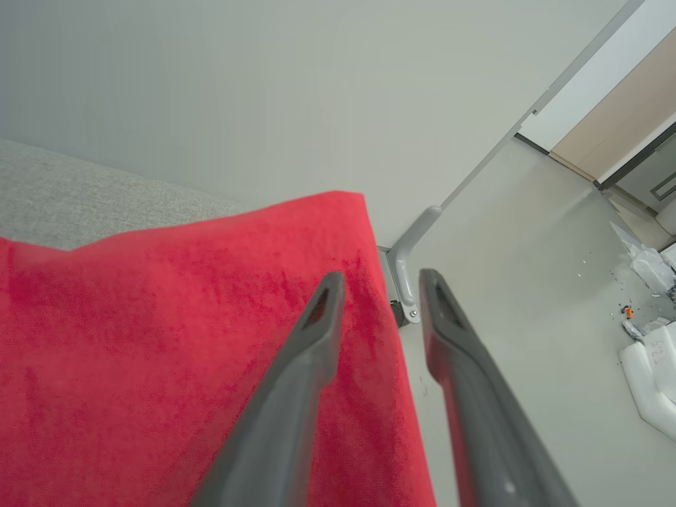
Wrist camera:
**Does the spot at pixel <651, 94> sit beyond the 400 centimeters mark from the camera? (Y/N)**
N.

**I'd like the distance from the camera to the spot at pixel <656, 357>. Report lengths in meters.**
It's about 1.104 meters away.

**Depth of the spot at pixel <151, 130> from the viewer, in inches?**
Close to 21.8 inches.

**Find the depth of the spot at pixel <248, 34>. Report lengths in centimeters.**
Roughly 45.9 centimeters from the viewpoint.

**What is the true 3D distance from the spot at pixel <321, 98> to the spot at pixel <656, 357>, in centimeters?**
My estimate is 141.3 centimeters.

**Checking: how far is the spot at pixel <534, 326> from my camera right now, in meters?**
1.110 meters, roughly.

